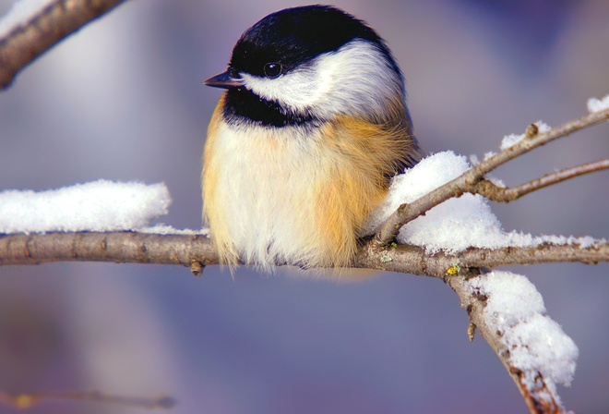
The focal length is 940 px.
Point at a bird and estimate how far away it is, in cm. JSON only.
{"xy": [303, 140], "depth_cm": 21.8}
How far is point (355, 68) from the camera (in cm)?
23.1
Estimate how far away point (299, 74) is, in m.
0.227
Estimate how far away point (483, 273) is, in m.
0.188
